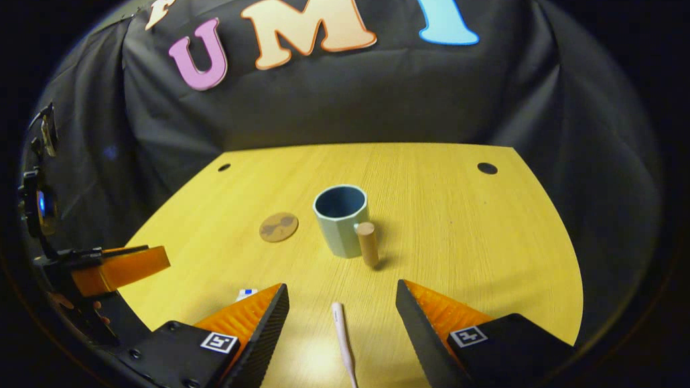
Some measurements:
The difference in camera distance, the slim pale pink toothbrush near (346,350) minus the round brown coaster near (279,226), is -20.5 cm.
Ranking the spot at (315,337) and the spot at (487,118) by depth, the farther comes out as the spot at (487,118).
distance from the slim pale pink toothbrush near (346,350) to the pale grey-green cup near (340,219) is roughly 18.6 cm
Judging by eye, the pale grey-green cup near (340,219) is 25.6 cm from the camera.
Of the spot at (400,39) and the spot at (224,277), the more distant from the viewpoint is the spot at (400,39).
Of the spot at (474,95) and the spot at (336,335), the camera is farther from the spot at (474,95).
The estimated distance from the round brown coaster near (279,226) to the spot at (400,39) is 59.2 cm.
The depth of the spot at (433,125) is 55.7 cm.
